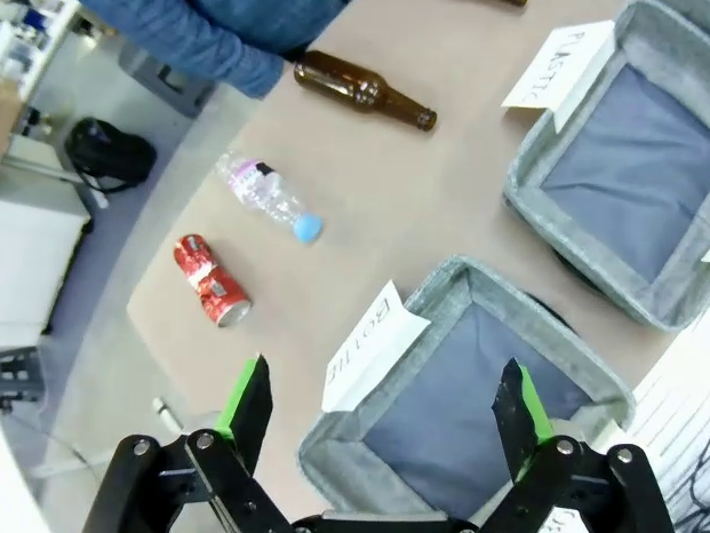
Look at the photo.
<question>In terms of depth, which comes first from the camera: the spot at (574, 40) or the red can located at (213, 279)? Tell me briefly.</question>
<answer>The spot at (574, 40).</answer>
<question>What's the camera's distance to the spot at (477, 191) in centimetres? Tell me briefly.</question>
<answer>It's roughly 44.2 centimetres from the lens.</answer>
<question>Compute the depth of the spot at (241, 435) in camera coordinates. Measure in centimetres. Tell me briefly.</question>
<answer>I'd estimate 10.9 centimetres.</answer>
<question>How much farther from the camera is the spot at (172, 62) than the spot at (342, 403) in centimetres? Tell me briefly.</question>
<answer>It's 13.2 centimetres farther away.</answer>
